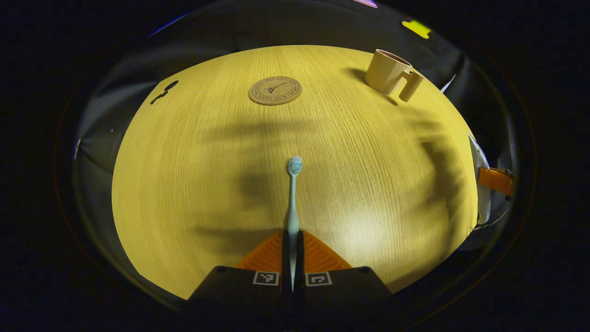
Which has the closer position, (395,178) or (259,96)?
(395,178)

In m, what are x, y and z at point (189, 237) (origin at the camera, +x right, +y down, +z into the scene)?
(-0.131, 0.096, 0.131)

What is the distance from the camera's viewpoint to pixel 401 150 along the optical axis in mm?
178

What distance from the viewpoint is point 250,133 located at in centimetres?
18.2

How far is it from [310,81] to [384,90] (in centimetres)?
15.0

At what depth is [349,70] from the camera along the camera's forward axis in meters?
0.250

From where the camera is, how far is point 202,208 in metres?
0.146

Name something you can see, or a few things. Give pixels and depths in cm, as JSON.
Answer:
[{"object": "wooden desk", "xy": [184, 184], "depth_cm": 15.5}, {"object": "beige cup", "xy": [388, 75], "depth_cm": 17.3}, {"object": "toothbrush", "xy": [293, 198], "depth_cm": 15.0}, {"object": "round cork coaster", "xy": [274, 91], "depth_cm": 21.1}]

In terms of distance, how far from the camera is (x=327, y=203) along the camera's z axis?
15.3 centimetres

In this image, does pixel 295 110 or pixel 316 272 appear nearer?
pixel 316 272

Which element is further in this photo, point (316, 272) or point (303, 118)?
point (303, 118)

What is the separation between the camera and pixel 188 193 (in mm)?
151

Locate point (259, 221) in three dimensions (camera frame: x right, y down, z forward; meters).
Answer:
(-0.036, 0.062, 0.144)

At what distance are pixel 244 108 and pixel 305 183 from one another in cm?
15.7

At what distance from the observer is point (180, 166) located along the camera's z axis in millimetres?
163

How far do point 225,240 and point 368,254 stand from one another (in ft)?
0.546

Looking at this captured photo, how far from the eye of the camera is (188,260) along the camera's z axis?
118 mm

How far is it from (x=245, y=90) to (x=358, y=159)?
224 mm
